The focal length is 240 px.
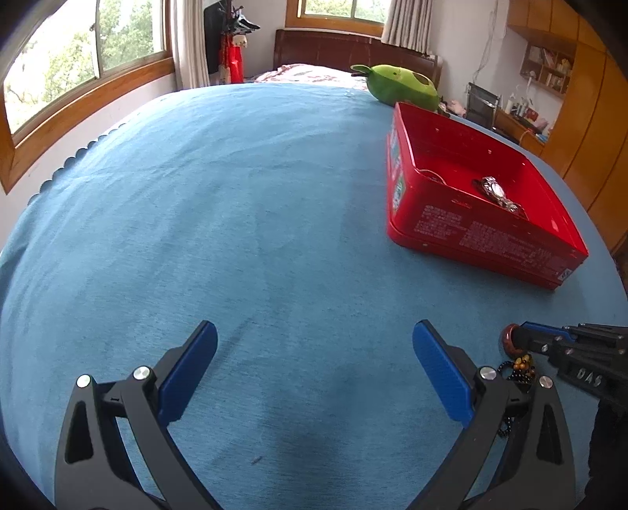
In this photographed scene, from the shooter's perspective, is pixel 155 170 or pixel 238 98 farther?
pixel 238 98

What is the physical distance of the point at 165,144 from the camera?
0.967ft

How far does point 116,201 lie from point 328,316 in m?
0.273

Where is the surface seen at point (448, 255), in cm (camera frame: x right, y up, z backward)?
(11.9, 0.2, -19.2)

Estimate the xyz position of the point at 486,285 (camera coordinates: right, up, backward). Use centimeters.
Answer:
(15.8, -2.5, -18.1)

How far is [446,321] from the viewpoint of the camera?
0.518ft

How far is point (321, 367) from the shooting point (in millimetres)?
135

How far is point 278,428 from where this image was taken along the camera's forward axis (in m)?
0.111

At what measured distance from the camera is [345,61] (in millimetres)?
1905

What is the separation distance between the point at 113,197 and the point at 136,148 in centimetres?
14.3

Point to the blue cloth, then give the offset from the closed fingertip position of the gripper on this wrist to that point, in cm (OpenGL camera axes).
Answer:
(235, 195), offset (-7.7, 9.5, -9.0)

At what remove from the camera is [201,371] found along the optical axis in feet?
0.296

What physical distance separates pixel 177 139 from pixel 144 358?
0.332 metres

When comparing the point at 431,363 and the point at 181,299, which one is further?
the point at 181,299

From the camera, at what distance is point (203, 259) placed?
6.83 inches

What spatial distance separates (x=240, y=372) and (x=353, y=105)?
0.512 metres

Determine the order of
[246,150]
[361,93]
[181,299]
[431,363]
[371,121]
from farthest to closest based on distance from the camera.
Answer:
1. [361,93]
2. [371,121]
3. [246,150]
4. [181,299]
5. [431,363]

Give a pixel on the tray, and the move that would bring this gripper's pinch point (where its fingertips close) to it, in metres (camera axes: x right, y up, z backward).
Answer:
(471, 232), offset (0.127, 0.056, -0.036)

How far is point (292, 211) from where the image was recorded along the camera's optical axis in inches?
8.36
